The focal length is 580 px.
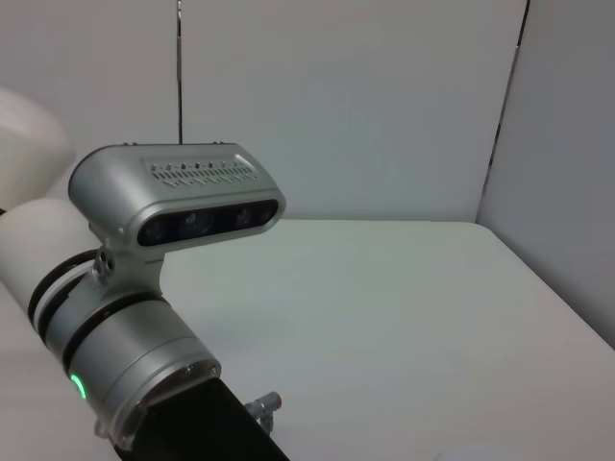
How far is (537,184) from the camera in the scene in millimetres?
656

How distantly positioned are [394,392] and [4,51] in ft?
1.670

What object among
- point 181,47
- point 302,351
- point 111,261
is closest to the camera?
point 111,261

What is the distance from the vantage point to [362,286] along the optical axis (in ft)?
1.911

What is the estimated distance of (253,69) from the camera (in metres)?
0.651

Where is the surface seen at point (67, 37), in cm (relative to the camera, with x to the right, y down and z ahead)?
(-25.2, -19.9, 60.2)

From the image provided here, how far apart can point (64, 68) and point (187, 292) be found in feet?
0.914

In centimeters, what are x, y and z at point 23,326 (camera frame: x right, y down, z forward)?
(-23.5, 7.6, 47.6)

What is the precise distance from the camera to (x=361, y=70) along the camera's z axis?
26.64 inches

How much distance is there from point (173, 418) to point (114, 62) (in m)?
0.482

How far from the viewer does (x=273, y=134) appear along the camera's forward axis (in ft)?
2.268

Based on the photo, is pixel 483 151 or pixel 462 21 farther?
pixel 483 151

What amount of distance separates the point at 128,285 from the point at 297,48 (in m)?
0.457

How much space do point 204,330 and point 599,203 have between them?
1.284 ft

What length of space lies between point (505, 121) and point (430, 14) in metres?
0.158

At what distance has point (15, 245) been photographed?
28.6cm

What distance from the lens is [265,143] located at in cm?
69.4

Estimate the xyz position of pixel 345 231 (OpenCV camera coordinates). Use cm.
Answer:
(3.8, 0.0, 69.3)

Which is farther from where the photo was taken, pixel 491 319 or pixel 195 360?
pixel 491 319

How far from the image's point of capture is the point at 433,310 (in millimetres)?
556

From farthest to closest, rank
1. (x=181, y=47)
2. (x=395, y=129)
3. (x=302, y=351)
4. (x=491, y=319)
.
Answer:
(x=395, y=129), (x=181, y=47), (x=491, y=319), (x=302, y=351)

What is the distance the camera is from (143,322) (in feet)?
0.843

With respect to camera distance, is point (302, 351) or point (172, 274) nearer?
point (302, 351)
